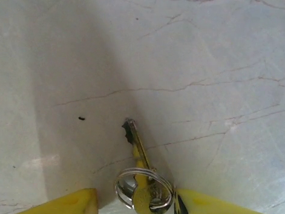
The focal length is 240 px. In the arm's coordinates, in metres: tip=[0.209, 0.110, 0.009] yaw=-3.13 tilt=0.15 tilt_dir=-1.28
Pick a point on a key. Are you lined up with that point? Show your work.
Key: pixel (140, 158)
Spot straight below the gripper: (135, 200)
Gap right in the image ≈ 0.002 m
Gap up in the image ≈ 0.020 m
Image right, in the arm's axes = (cos(yaw), sin(yaw)) = (cos(-3.13), sin(-3.13)) = (-1.000, -0.012)
Image up, in the arm's axes = (-sin(yaw), cos(yaw)) = (0.012, -1.000)
Move = gap right · image right + gap up · image up = 0.002 · (-1.000, -0.012) + 0.020 · (0.012, -1.000) = (-0.002, -0.020) m
Goal = tip + move = (0.209, 0.110) + (-0.002, -0.020) = (0.207, 0.090) m
Distance to move = √((-0.002)² + (-0.020)²) = 0.02010 m
Lined up (within 0.02 m)? 0.02010 ≥ 0.02, so no
